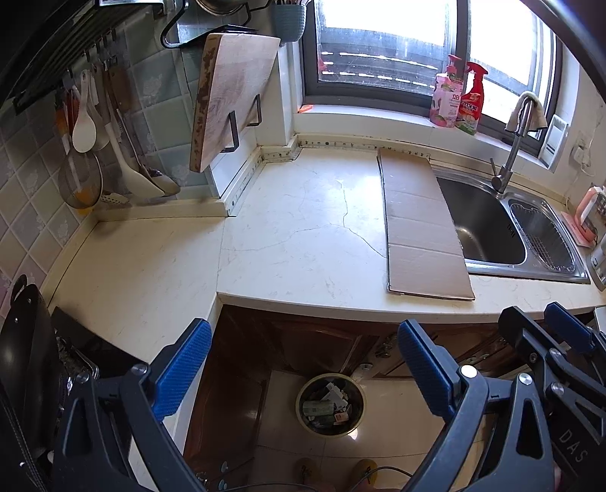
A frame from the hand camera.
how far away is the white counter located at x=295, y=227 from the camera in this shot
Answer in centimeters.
45.2 centimetres
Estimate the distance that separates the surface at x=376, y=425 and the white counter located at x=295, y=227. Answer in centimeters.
91.1 centimetres
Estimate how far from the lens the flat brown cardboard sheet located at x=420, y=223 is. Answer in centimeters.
43.5 centimetres
